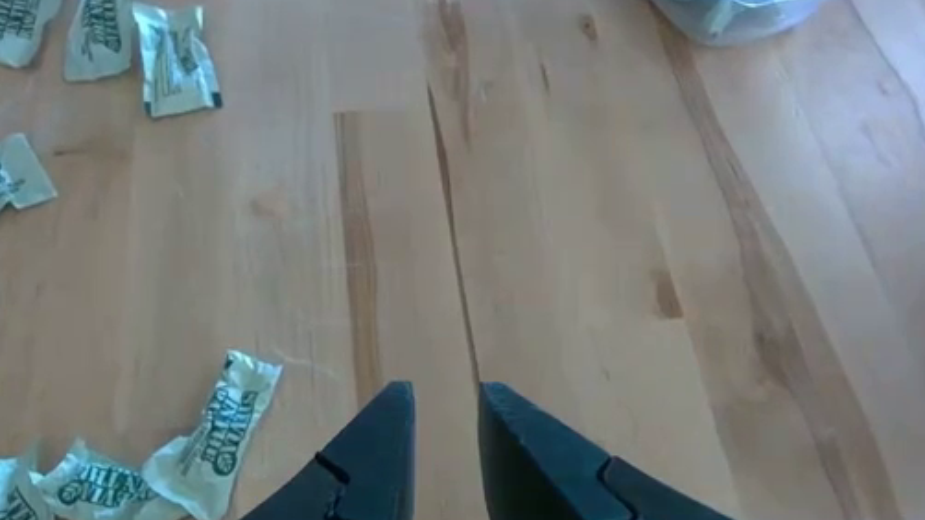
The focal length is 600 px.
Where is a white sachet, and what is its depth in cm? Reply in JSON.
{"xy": [190, 471], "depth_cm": 19.7}
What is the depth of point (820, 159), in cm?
26.8
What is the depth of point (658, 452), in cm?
21.6
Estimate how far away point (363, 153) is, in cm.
25.9
